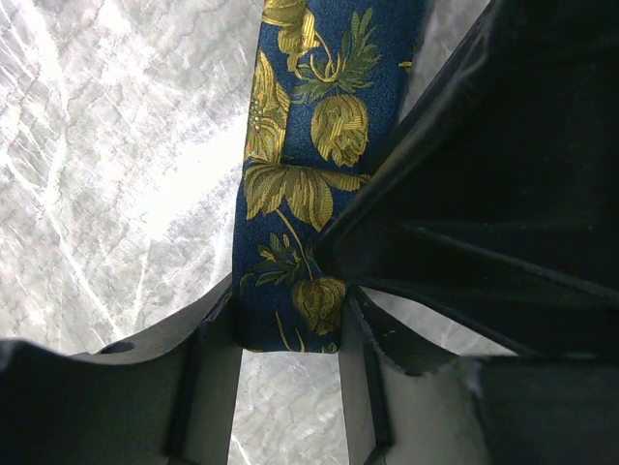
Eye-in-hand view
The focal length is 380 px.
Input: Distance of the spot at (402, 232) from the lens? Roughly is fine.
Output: Somewhere near 8 centimetres.
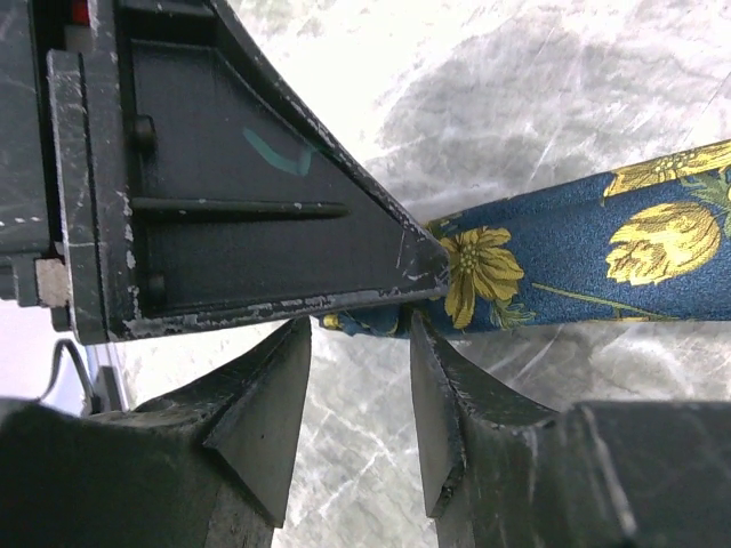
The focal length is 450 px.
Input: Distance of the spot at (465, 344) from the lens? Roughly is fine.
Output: Somewhere near 16 centimetres.
